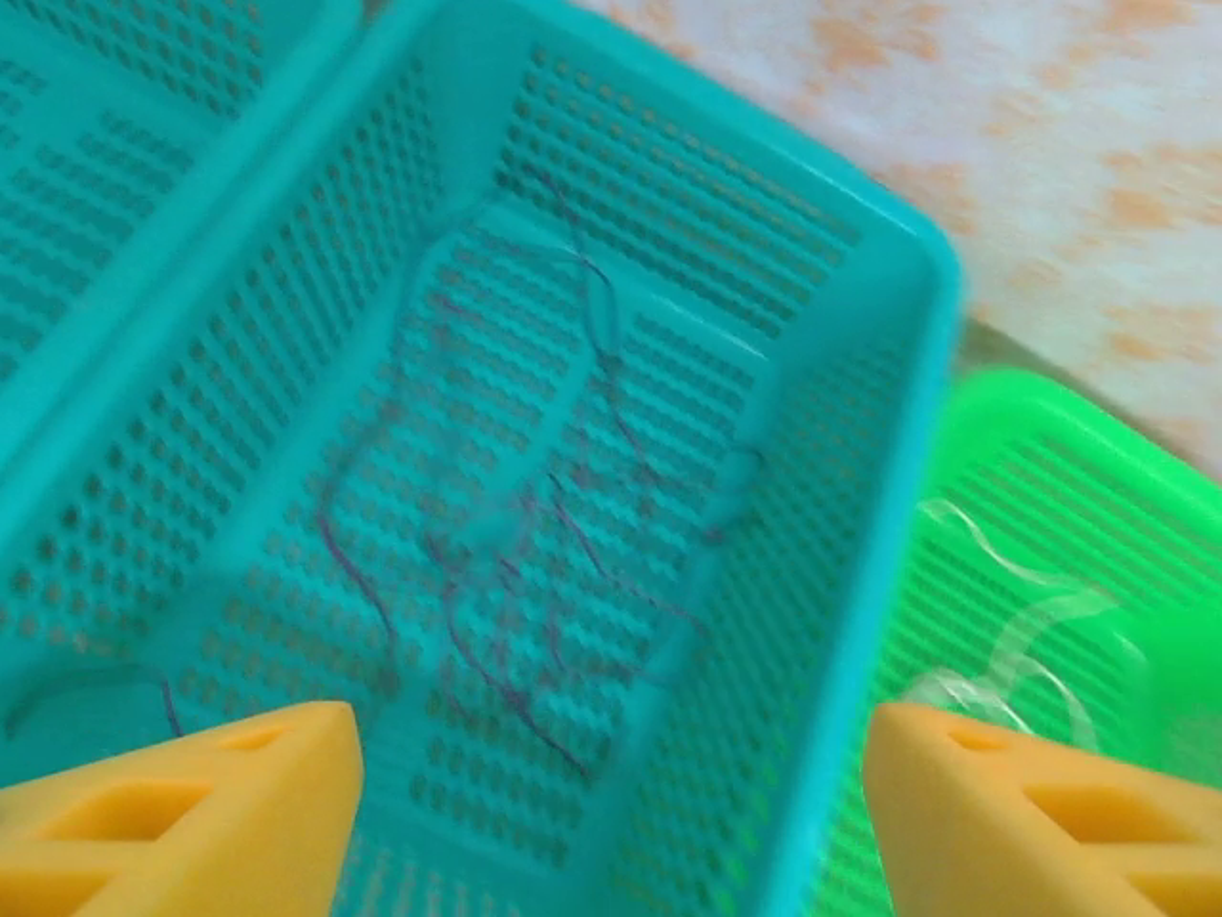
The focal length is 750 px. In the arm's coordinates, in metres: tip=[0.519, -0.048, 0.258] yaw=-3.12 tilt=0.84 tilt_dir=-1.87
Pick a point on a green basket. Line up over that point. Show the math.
Green basket: at (1075, 497)
Going straight down, the gripper lands at: (428, 727)
Offset right in the image ≈ 0.286 m
Offset up in the image ≈ 0.099 m
Image right, in the arm's axes = (cos(yaw), sin(yaw)) = (cos(-3.12), sin(-3.12)) = (-1.000, -0.022)
Image up, in the arm's axes = (-sin(yaw), cos(yaw)) = (0.022, -1.000)
Move = offset right × image right + offset up × image up = 0.286 × (-1.000, -0.022) + 0.099 × (0.022, -1.000) = (-0.284, -0.105) m
Goal = tip + move = (0.519, -0.048) + (-0.284, -0.105) = (0.235, -0.153) m
Length of the move = √((-0.284)² + (-0.105)²) = 0.303 m
Already lined up (within 0.02 m)? 0.303 ≥ 0.02, so no
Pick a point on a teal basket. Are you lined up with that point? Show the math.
Teal basket: at (787, 295)
Going straight down, the gripper lands at: (428, 727)
Offset right in the image ≈ 0.156 m
Offset up in the image ≈ 0.200 m
Image right, in the arm's axes = (cos(yaw), sin(yaw)) = (cos(-3.12), sin(-3.12)) = (-1.000, -0.022)
Image up, in the arm's axes = (-sin(yaw), cos(yaw)) = (0.022, -1.000)
Move = offset right × image right + offset up × image up = 0.156 × (-1.000, -0.022) + 0.200 × (0.022, -1.000) = (-0.152, -0.203) m
Goal = tip + move = (0.519, -0.048) + (-0.152, -0.203) = (0.367, -0.251) m
Length of the move = √((-0.152)² + (-0.203)²) = 0.254 m
Lined up (within 0.02 m)? 0.254 ≥ 0.02, so no
